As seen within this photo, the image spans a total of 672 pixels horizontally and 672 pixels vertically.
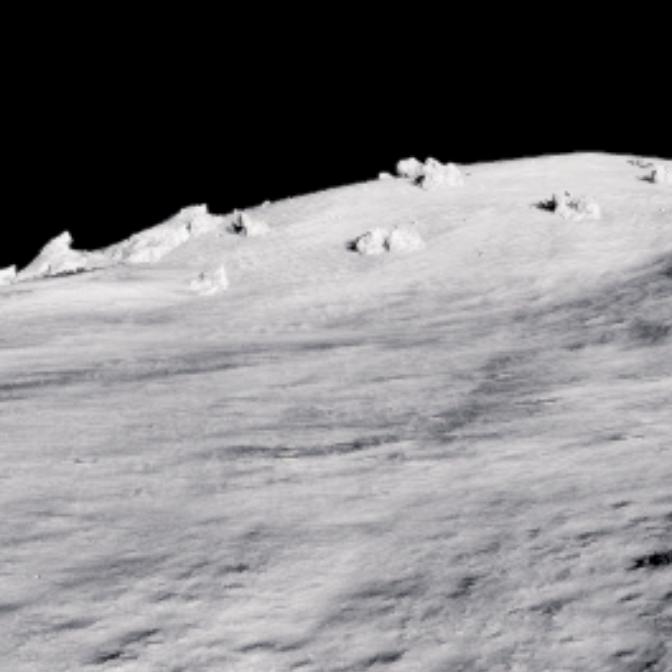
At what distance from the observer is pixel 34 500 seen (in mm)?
16518

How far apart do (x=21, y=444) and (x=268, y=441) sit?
6.21m

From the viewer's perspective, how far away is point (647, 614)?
33.8 ft

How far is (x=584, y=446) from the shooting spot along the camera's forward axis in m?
18.6

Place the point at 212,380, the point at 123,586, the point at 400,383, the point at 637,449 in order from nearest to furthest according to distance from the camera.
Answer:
1. the point at 123,586
2. the point at 637,449
3. the point at 400,383
4. the point at 212,380

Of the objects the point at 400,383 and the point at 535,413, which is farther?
the point at 400,383

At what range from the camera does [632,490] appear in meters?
15.2

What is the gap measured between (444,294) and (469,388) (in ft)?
138

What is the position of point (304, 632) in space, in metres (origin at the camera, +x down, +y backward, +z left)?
(3.77, -10.81, 0.38)

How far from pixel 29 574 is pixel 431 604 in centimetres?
616

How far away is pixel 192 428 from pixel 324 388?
6.93 meters

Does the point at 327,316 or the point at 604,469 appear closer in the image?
the point at 604,469

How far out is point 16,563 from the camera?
13338 millimetres

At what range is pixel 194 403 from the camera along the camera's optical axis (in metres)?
26.1

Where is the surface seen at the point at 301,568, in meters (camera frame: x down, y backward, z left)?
(3.53, -12.83, 0.50)

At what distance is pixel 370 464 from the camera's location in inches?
726

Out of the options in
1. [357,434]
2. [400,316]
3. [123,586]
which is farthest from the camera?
[400,316]

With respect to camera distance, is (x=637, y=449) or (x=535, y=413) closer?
(x=637, y=449)

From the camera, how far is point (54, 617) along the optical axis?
11.5 m

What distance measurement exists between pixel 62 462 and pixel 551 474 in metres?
11.0

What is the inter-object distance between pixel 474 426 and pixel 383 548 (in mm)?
8698

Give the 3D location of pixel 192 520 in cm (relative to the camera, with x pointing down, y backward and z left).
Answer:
(329, -1514, 256)

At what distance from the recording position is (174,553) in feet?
44.6
